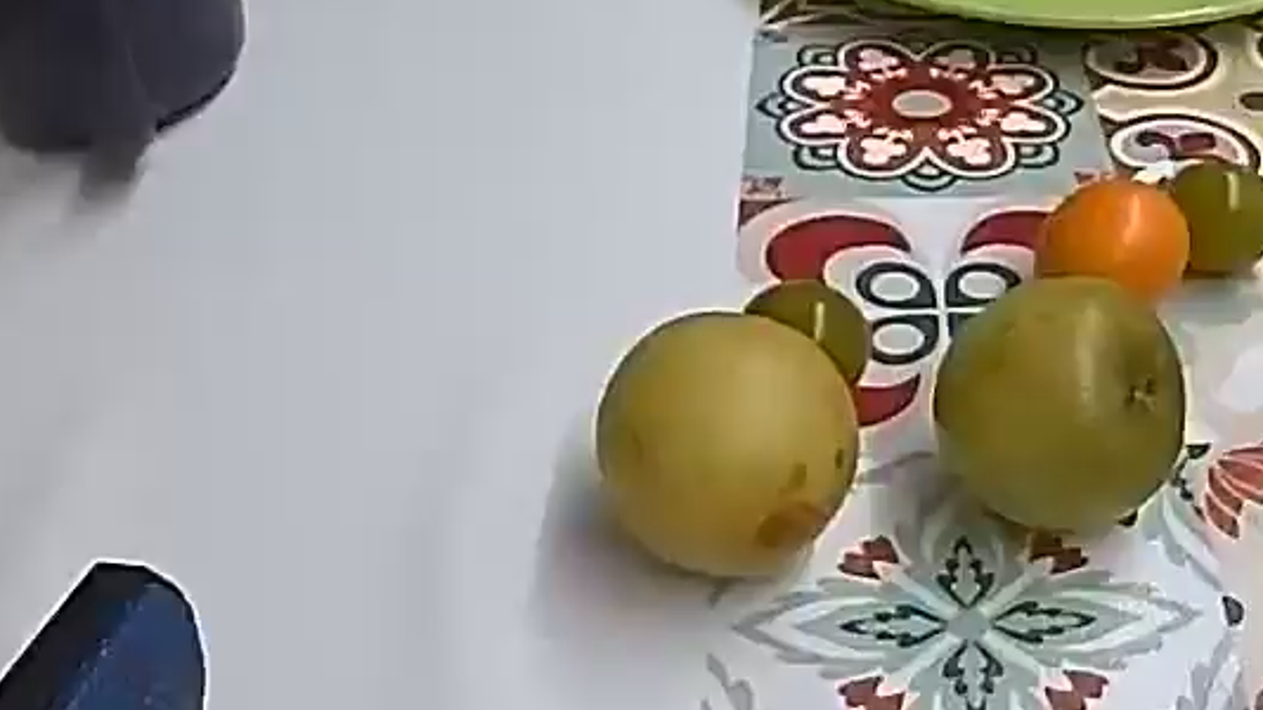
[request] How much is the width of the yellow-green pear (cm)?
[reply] 4.7
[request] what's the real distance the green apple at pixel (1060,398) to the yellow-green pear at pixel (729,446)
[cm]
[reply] 5.9
